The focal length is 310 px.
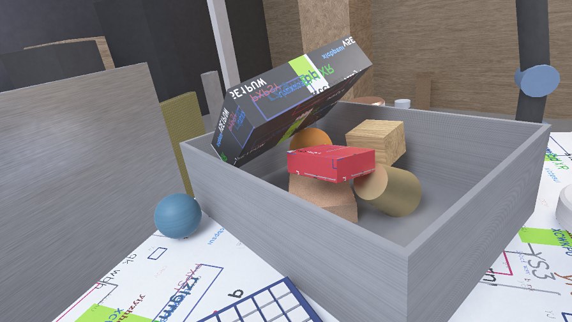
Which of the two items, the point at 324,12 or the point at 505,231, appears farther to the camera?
the point at 324,12

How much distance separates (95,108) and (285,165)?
0.50 m

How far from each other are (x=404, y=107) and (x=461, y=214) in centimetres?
42.2

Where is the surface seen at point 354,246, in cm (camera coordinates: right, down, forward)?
(5.3, 6.7, 24.4)

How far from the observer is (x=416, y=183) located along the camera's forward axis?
1.372ft

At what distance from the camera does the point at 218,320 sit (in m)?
0.31

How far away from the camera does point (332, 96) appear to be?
46.4cm

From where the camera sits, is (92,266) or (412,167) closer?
(412,167)

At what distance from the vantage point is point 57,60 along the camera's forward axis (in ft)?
5.38

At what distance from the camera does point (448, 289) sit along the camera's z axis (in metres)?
0.27

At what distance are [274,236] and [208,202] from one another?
18.2 cm

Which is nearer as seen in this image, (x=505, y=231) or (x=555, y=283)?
(x=555, y=283)

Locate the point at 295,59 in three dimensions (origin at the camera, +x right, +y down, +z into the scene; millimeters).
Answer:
(12, -128, 399)

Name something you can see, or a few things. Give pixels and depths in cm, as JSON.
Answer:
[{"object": "cup", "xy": [389, 190], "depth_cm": 38.1}, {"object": "box", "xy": [285, 100], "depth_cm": 37.2}, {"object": "ball", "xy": [177, 216], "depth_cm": 43.4}]

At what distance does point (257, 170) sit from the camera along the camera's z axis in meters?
0.61

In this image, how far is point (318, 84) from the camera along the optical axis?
39.7cm

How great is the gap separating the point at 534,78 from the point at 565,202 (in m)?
0.27

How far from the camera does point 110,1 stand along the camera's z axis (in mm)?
1816
